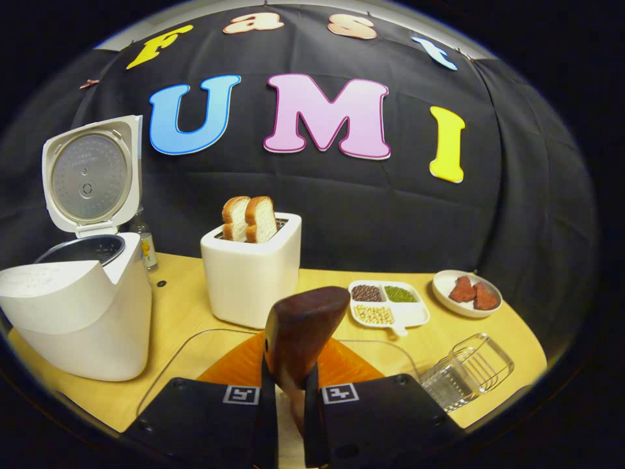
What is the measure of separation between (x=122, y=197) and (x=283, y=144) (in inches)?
16.97

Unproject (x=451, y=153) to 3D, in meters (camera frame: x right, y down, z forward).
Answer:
(0.491, -0.315, 0.551)

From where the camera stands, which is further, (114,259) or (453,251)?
(453,251)

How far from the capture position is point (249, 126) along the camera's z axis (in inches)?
19.57

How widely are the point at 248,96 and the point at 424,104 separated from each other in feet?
1.875

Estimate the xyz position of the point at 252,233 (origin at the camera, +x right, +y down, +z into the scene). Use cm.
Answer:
(-8.5, -0.2, 28.7)

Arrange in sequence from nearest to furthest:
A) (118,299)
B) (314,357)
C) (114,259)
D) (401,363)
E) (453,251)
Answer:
1. (314,357)
2. (118,299)
3. (114,259)
4. (401,363)
5. (453,251)

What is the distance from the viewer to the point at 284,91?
0.467m

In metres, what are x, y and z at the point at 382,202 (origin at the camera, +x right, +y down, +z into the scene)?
(0.210, -0.106, 0.594)

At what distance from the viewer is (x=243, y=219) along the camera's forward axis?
0.960ft

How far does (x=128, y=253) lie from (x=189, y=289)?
19.5 cm

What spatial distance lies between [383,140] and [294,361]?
637 mm

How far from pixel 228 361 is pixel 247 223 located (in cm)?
23.2

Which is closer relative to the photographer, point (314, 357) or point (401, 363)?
point (314, 357)

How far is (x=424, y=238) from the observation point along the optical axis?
25.12 inches

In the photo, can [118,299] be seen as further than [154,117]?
No

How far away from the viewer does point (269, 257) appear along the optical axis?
0.265 m

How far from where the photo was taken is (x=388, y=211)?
1.978 feet

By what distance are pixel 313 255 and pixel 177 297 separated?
1.331ft

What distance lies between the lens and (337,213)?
597 millimetres

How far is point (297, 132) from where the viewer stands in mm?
519

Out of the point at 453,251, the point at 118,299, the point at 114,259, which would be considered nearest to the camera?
the point at 118,299

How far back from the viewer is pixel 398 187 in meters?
0.582
